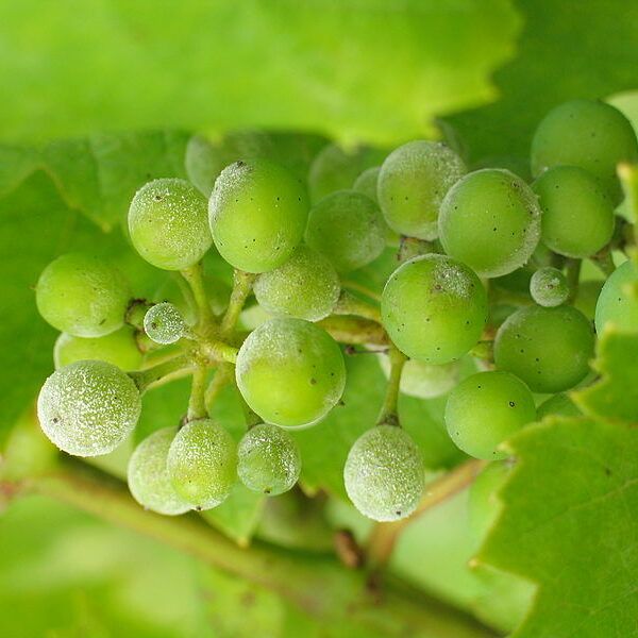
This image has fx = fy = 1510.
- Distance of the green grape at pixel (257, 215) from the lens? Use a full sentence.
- The green grape at pixel (257, 215) has a depth from the camera of 6.3in.
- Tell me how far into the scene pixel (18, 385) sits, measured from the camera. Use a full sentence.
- Seen from the camera, pixel (18, 385) lies at a depth of 8.2in.
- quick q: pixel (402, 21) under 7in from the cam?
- yep
